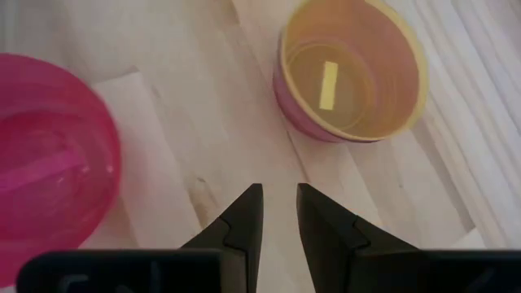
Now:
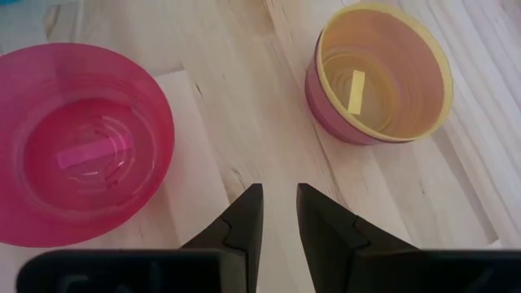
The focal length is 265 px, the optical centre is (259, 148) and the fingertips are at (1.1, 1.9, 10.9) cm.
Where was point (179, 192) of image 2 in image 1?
[140, 206]
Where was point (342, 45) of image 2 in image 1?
[312, 34]
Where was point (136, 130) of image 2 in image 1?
[85, 141]
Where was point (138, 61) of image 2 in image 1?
[80, 65]
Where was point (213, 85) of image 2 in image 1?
[172, 87]
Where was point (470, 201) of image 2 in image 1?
[447, 191]
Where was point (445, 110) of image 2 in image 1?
[421, 101]
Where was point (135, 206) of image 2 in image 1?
[92, 225]
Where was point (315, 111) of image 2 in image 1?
[284, 109]
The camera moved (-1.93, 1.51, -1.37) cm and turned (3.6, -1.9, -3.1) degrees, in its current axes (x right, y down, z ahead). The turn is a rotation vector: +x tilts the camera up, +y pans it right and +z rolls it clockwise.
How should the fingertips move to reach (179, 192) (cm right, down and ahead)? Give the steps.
In image 1: (140, 206)
Lens distortion: small
Corrected for the turn = (140, 206) rotated by (-3.6, 1.9, 3.1) degrees = (145, 216)
Disparity in x = 145 - 179 = -34 px
Pixels from centre = 145 - 259 = -114 px
Depth = (focal length * move right - pixels from centre * move ahead) / disparity = (265 * (-1.93) - (-114) * (-1.37)) / (-34) = (-511.45 - 156.18) / (-34) = -667.63 / (-34) = 19.6 cm
Right of the camera = (x - centre x) * depth / focal length = (179 - 259) * 19.6 / 265 = -5.9 cm
Down from the camera = (y - centre y) * depth / focal length = (192 - 148) * 19.6 / 265 = 3.3 cm
From the fingertips = (right, down, depth) - fingertips = (-5.9, 3.3, 19.6) - (1.1, 1.9, 10.9) = (-7.0, 1.4, 8.7) cm
Between the fingers? no
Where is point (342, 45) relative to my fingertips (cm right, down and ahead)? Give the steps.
In image 1: (312, 34)
Lens distortion: small
Corrected for the turn = (312, 34) rotated by (-3.6, 1.9, 3.1) degrees = (325, 56)
Disparity in x = 325 - 342 = -17 px
Pixels from centre = 325 - 259 = 66 px
Depth = (focal length * move right - pixels from centre * move ahead) / disparity = (265 * (-1.93) - 66 * (-1.37)) / (-17) = (-511.45 - (-90.42)) / (-17) = -421.03 / (-17) = 24.8 cm
Right of the camera ~ 7.8 cm
Down from the camera ~ -9.8 cm
From the fingertips = (right, down, depth) - fingertips = (7.8, -9.8, 24.8) - (1.1, 1.9, 10.9) = (6.7, -11.7, 13.9) cm
Between the fingers? no
